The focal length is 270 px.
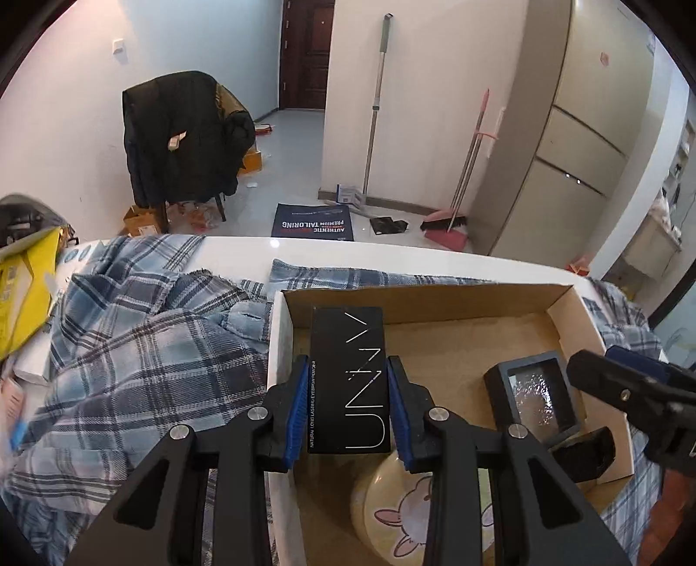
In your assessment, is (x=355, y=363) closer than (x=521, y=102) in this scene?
Yes

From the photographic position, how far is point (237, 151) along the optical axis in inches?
39.70

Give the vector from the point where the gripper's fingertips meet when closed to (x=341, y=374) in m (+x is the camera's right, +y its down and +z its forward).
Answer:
(-0.002, -0.001, -0.021)

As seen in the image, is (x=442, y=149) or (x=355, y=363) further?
(x=442, y=149)

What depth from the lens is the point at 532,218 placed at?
970 mm

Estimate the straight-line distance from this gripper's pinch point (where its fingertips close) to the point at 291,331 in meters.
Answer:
0.044

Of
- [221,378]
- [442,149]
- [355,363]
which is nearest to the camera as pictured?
[355,363]

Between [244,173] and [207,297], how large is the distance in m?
1.984

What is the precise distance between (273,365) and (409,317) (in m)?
0.097

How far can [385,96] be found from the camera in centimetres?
106.8

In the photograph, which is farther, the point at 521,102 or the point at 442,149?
the point at 442,149

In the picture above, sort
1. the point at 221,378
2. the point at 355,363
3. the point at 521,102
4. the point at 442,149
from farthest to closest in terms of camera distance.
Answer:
the point at 442,149, the point at 521,102, the point at 221,378, the point at 355,363

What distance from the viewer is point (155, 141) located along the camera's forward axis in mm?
795

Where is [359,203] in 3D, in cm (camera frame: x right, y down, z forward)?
(7.2, -53.4, 151.0)

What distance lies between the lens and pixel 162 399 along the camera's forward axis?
0.386 feet

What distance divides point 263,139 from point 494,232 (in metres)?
2.396

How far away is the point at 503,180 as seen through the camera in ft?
3.504

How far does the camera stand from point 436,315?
6.95 inches

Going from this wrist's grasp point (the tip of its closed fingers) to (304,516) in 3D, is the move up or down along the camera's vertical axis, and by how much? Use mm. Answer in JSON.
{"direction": "down", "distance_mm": 79}

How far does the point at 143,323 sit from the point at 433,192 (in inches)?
62.06

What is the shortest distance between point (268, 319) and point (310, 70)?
13.483ft

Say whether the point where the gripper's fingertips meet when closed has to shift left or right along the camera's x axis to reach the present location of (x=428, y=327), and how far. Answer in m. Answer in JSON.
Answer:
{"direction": "right", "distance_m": 0.056}

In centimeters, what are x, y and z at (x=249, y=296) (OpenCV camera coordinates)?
(-7.0, 0.2, 18.1)

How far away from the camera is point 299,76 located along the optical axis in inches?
111.90

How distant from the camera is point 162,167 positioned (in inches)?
35.51

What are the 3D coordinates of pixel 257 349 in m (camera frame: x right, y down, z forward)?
(-0.055, 0.034, 0.154)

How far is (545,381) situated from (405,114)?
4.560ft
